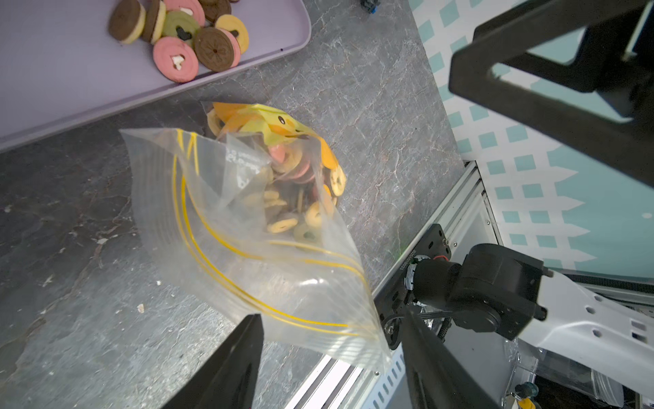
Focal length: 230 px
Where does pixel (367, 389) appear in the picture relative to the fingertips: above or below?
below
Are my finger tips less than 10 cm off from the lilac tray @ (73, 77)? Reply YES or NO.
NO
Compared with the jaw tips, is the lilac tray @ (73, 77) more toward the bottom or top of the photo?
top
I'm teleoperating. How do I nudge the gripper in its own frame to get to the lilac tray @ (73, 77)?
left: 18.1 cm, up: 8.7 cm, forward: 11.8 cm
